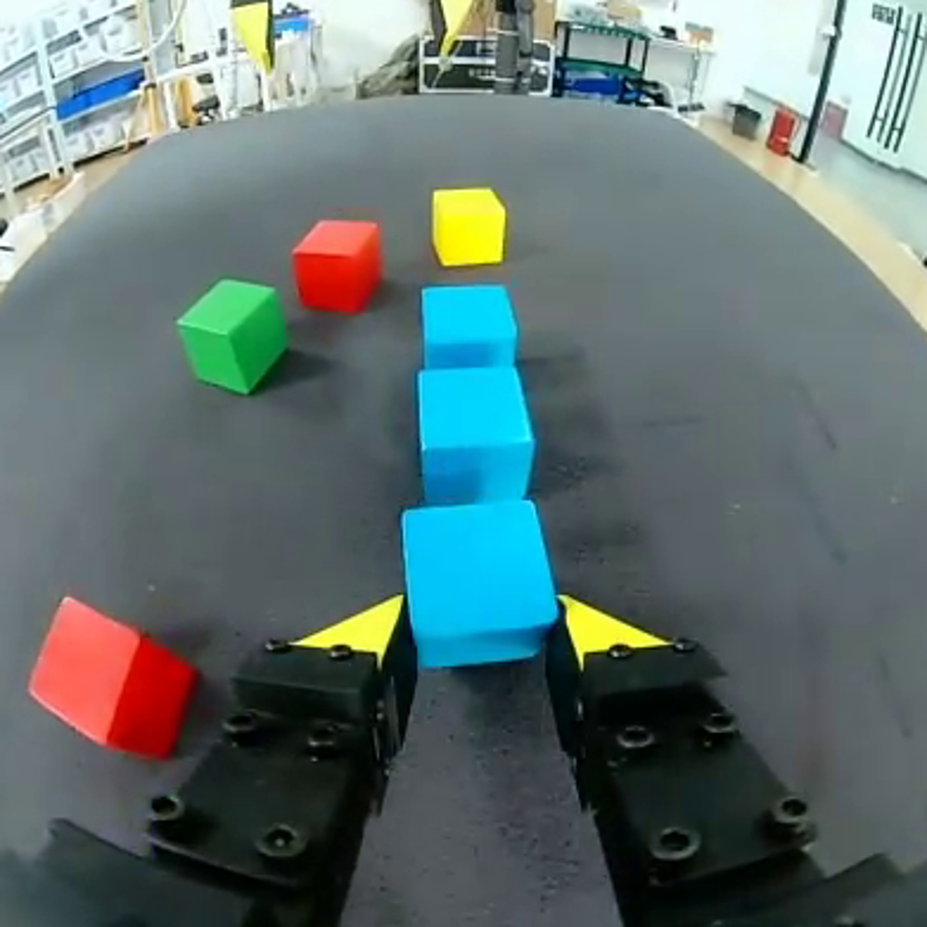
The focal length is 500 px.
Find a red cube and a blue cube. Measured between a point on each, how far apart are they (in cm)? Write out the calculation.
Red cube: at (337, 259), depth ~ 19.3 cm
Blue cube: at (480, 593), depth ~ 9.1 cm
Gap in the image plane ~ 11.8 cm
Depth gap = 19.3 - 9.1 = 10.2 cm
Total distance = sqrt(gap in the image plane**2 + depth gap**2) = sqrt(11.8**2 + 10.2**2) = 15.6 cm
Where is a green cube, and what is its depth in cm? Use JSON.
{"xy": [233, 333], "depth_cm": 15.7}
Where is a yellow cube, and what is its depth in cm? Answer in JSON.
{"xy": [465, 214], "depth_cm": 22.3}
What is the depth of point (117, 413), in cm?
16.2
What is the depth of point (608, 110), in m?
0.510
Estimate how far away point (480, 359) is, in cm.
16.3
